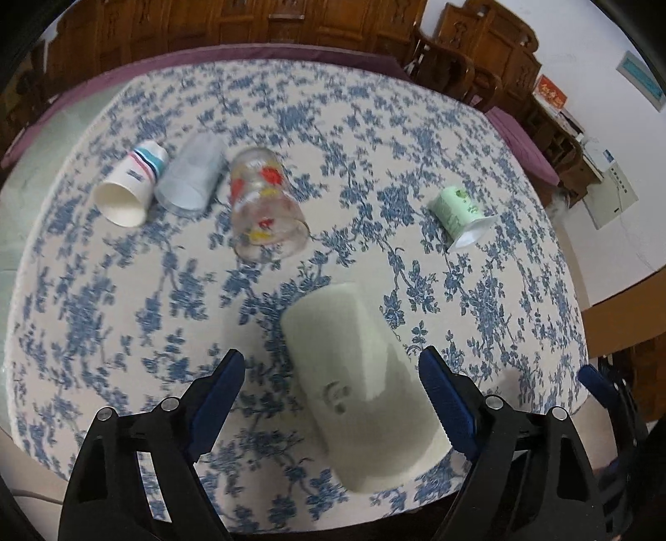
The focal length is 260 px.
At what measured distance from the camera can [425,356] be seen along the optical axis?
0.11 meters

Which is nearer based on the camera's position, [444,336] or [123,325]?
[123,325]

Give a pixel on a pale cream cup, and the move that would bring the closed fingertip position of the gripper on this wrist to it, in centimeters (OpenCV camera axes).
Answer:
(362,391), offset (1.8, 2.9, 0.9)

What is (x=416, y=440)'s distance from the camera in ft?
0.41

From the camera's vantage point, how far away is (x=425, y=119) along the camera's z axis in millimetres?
422

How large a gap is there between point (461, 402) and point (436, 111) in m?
0.61

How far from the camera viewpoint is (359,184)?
29.8cm

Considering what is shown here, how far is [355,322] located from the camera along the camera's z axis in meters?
0.16

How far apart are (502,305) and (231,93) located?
54.9 cm

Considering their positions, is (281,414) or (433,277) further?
(433,277)

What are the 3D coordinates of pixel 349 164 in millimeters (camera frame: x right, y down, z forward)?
(22, -156, 312)

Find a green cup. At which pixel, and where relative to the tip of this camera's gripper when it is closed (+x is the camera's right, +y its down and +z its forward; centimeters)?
(460,212), offset (14.6, -11.5, 12.9)

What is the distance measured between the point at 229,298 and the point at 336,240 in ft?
0.40

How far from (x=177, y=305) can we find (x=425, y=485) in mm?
296

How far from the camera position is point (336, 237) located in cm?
26.4

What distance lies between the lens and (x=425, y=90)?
1.658ft

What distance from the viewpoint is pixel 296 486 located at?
16.6 centimetres

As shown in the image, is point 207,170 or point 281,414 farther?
point 207,170

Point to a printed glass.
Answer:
(264, 206)

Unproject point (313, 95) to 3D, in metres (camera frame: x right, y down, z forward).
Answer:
(-0.034, -0.340, 0.372)

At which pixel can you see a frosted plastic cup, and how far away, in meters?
(192, 177), 0.214 meters

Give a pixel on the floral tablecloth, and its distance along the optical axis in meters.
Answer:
(416,167), 0.343 meters

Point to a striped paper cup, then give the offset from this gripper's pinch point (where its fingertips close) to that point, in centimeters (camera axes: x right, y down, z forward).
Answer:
(129, 189), offset (-19.2, -12.3, 4.4)
